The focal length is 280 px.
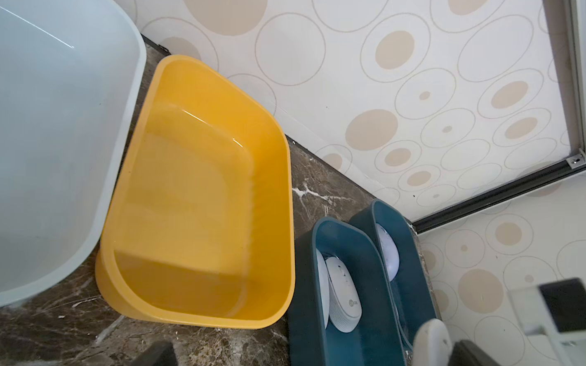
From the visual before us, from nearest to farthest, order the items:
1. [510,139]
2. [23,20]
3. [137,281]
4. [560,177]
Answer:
[137,281] → [23,20] → [510,139] → [560,177]

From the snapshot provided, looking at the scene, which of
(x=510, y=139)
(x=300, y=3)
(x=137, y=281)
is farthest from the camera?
(x=510, y=139)

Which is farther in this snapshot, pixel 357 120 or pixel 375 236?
pixel 357 120

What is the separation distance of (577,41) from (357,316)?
0.477 meters

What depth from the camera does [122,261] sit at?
0.230m

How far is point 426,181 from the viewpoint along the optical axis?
2.257ft

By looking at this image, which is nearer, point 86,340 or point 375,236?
point 86,340

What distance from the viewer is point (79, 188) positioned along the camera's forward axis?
23.2 cm

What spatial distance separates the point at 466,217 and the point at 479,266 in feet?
0.440

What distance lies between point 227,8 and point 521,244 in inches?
31.24

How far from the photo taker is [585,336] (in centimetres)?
16.1

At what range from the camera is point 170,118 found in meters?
0.322

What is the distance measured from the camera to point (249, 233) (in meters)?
0.328

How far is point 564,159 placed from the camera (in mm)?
628

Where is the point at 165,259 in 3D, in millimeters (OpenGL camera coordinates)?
(-113, -64, -254)

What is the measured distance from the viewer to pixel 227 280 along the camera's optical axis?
28.6 centimetres

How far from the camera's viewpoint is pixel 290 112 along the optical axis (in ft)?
1.656

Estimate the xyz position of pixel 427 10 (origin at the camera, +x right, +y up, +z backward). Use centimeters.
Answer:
(18.4, 21.9, -37.9)

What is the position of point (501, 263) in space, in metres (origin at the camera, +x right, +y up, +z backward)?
(0.536, -0.192, -0.666)

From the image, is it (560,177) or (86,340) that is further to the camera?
(560,177)

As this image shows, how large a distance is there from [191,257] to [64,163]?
0.124 metres

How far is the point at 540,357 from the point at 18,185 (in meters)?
0.887

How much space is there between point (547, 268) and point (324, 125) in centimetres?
60.8
